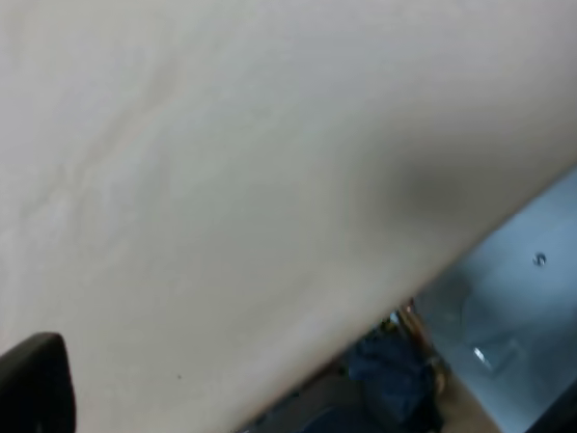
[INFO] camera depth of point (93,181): 11.3 inches
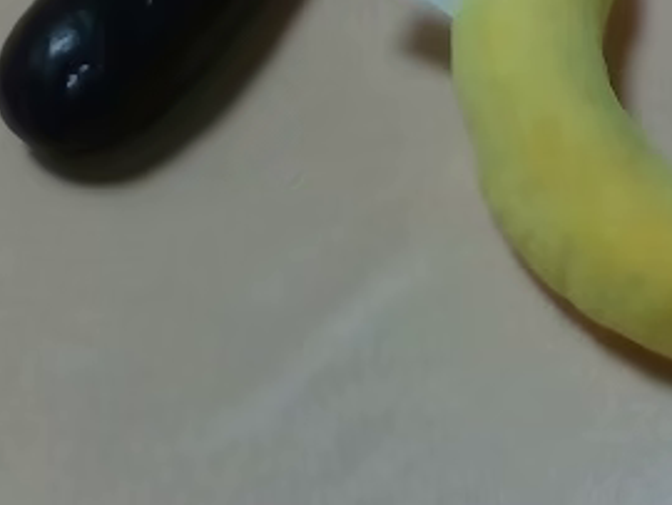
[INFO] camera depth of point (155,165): 17.6 inches
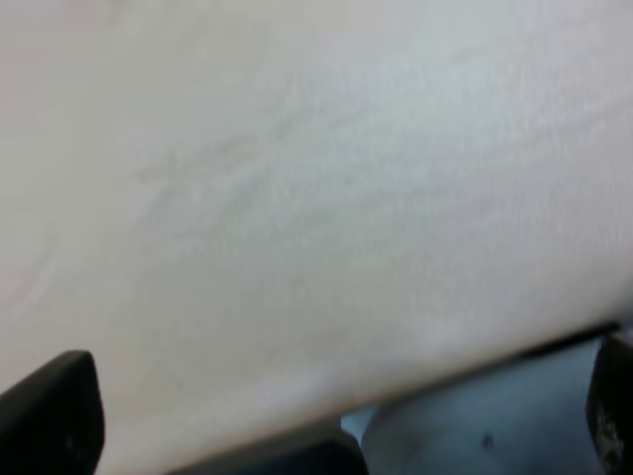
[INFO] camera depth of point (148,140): 12.0 inches
